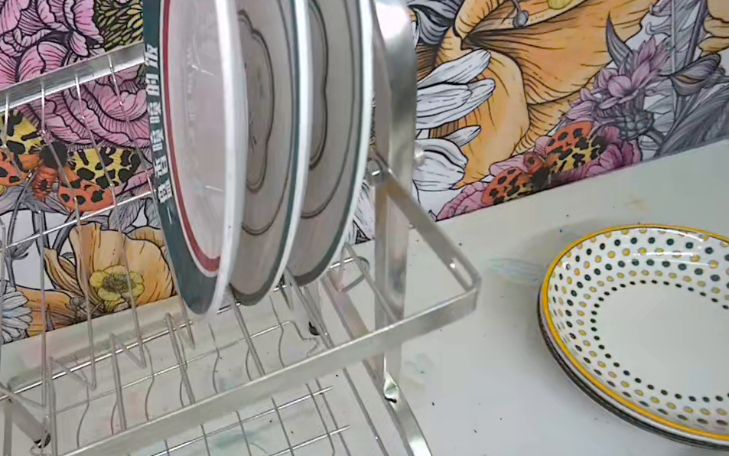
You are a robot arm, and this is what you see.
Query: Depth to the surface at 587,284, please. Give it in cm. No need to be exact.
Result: Approximately 57cm.
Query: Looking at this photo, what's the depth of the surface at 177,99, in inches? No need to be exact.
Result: Roughly 11in from the viewpoint.
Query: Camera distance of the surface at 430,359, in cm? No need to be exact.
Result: Around 54cm.
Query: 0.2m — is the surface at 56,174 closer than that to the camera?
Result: No
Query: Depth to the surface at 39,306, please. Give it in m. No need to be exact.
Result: I'd estimate 0.53m.
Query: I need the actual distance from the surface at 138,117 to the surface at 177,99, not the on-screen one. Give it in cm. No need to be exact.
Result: They're about 21cm apart.
